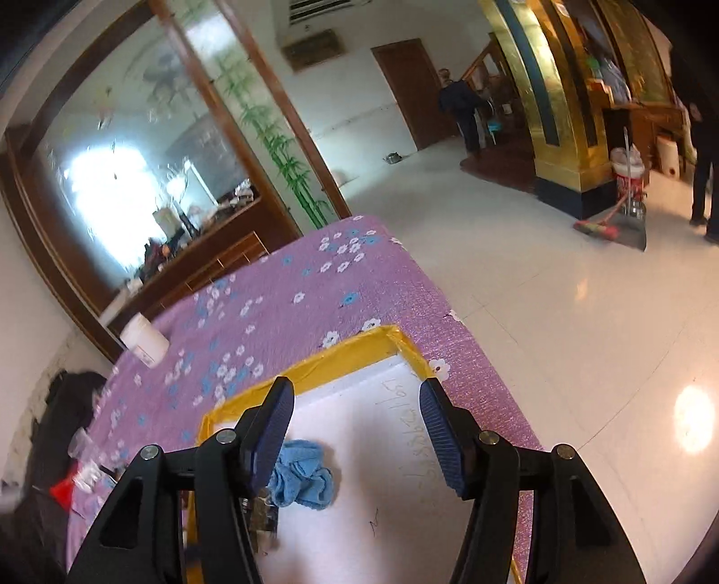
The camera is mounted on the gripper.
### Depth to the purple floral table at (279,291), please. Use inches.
around 19.0 inches

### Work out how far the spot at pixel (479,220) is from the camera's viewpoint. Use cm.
around 177.9 centimeters

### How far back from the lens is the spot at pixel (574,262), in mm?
around 1124 millimeters

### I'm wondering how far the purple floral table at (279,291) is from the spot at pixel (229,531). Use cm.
around 46.3 centimeters

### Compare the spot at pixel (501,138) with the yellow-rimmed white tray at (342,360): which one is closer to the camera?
the yellow-rimmed white tray at (342,360)

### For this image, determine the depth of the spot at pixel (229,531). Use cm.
around 4.0 centimeters

